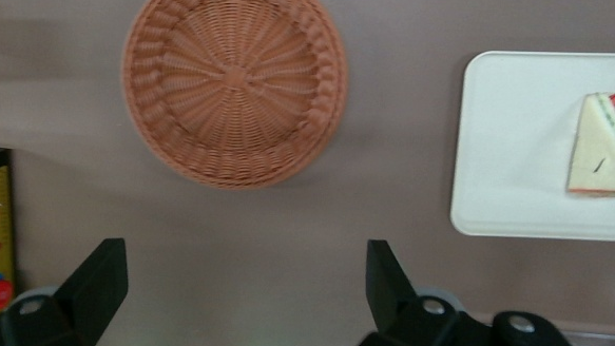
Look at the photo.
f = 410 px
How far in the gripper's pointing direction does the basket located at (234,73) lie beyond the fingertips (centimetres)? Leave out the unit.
41.9
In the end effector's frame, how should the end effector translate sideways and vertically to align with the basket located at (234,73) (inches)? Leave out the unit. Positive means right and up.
(-1.9, 1.6)
